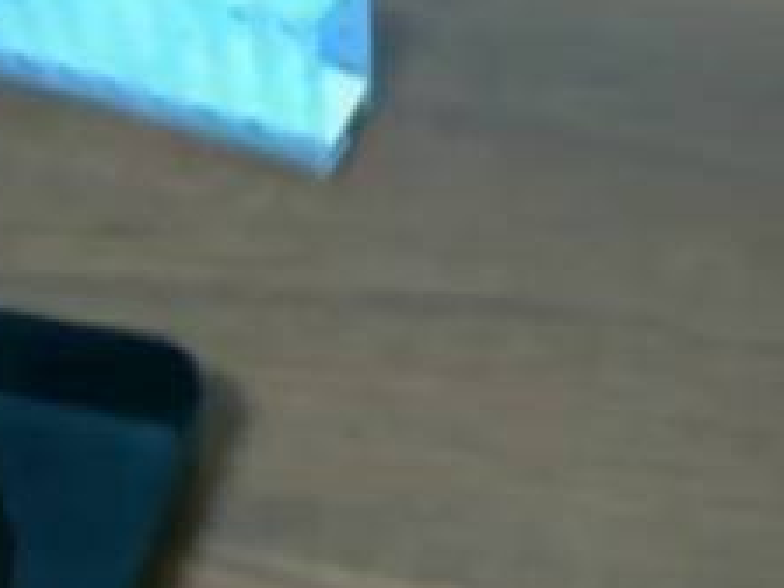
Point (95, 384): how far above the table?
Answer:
Its height is 1.7 cm.
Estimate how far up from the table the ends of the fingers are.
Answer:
The tips are 26.1 cm up.
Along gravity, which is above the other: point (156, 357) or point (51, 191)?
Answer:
It's point (156, 357).
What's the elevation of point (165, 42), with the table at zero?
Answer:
It's 5.2 cm up.
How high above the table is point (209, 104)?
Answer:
It's 2.2 cm up.
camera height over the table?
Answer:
It's 35.1 cm up.
